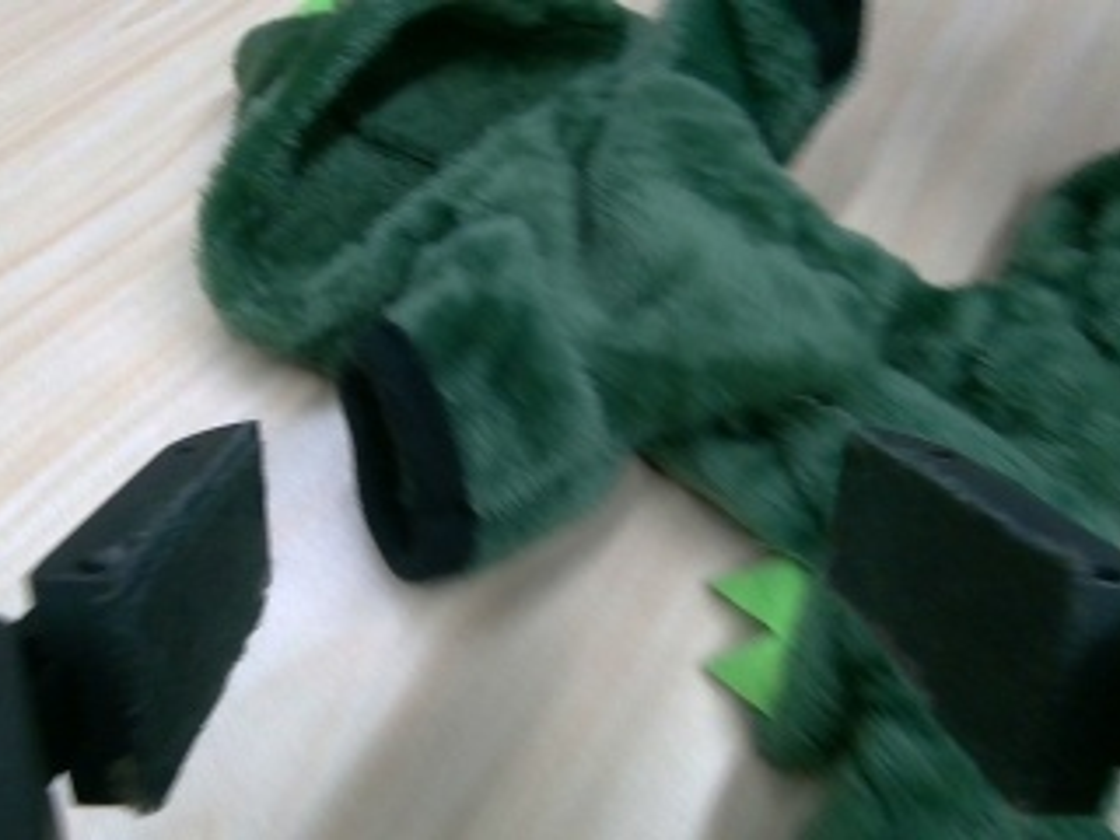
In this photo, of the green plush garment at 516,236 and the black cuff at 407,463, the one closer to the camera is the black cuff.
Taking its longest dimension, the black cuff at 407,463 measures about 48 millimeters.
